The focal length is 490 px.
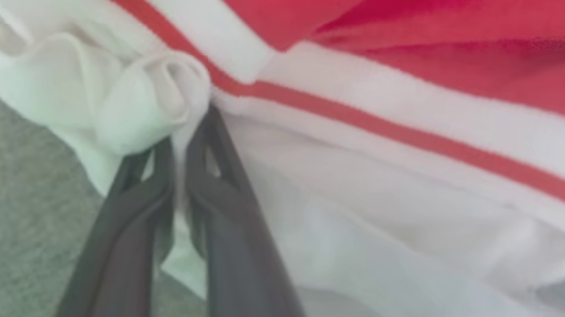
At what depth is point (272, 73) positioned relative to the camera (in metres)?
0.10

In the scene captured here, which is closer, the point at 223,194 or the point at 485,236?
the point at 223,194

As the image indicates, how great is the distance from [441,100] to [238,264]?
55 millimetres

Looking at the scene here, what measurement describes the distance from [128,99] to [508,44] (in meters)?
0.07

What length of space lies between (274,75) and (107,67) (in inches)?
1.28

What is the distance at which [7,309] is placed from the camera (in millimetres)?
99

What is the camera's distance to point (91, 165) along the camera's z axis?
91 millimetres

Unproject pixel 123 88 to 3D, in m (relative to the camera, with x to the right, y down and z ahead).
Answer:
(-0.028, -0.012, 0.082)

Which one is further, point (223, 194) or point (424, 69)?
point (424, 69)

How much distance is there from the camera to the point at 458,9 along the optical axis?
9.6 centimetres

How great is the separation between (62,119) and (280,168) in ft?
0.14

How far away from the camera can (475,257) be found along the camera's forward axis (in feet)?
0.35

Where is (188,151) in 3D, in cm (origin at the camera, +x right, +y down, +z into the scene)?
(-1.7, -0.1, 8.7)

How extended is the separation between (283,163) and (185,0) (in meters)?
0.04

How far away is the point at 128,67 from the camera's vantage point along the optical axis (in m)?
0.09

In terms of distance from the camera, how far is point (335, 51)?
9.6 centimetres

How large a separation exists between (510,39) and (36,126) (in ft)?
0.32

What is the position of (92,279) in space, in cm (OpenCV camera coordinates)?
(-2.5, 1.6, 6.3)

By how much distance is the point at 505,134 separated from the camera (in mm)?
101

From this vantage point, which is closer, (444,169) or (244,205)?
(244,205)

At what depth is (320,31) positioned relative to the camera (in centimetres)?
9.4
